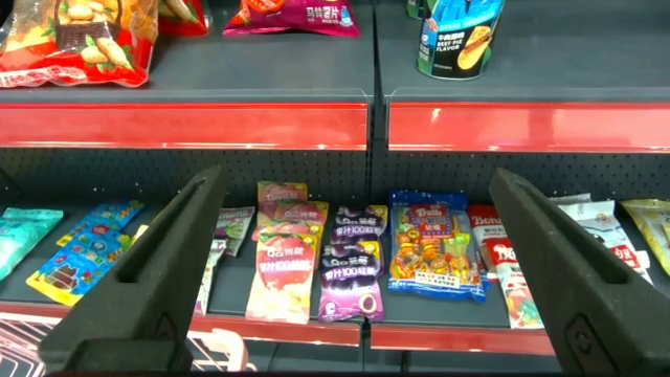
- closer: the spot at (140, 267) or the spot at (272, 85): The spot at (140, 267)
- depth at the spot at (318, 358): 34.9 in
- the spot at (345, 185) distance to camera: 29.2 in
- depth reading for the spot at (555, 301): 3.5 in
- camera depth of the spot at (564, 124): 10.7 in
